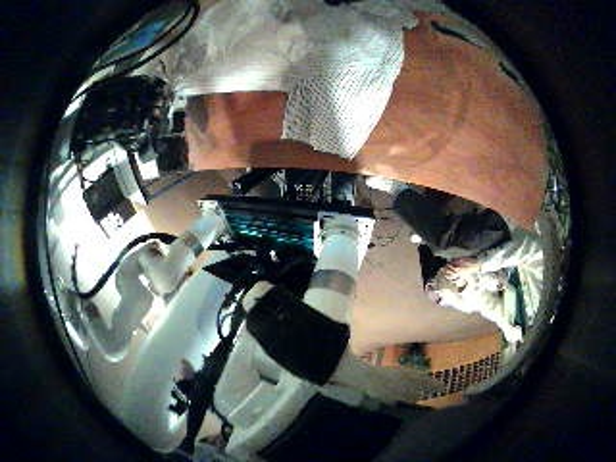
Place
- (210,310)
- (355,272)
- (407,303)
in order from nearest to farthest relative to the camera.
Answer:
(355,272)
(210,310)
(407,303)

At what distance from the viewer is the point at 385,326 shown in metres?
2.184

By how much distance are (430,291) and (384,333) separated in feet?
9.770

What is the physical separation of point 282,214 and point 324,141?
23.5 cm

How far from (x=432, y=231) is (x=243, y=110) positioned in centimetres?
67.7

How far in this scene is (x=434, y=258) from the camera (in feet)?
2.062

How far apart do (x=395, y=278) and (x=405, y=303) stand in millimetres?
658

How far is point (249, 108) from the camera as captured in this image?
195mm

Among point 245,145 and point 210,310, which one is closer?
point 245,145

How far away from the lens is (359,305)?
1.967m

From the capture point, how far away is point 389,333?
2.382 metres

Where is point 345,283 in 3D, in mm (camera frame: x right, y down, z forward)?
(73, 99, 239)

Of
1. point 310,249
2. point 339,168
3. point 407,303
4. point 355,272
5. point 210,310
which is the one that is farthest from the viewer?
point 407,303

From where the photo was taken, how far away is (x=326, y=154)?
0.211 m

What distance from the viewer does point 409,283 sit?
53.73 inches

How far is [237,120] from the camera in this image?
0.700 feet

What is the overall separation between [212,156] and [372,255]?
1414 millimetres

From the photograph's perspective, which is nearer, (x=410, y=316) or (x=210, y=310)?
(x=210, y=310)

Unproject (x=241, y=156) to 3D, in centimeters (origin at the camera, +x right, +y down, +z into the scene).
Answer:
(-12.5, -14.2, 26.0)

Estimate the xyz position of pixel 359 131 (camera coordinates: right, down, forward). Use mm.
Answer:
(77, -134, 172)

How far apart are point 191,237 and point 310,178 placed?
16.34 inches

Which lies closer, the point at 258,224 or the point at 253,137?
the point at 253,137

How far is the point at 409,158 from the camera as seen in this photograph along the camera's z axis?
0.554ft
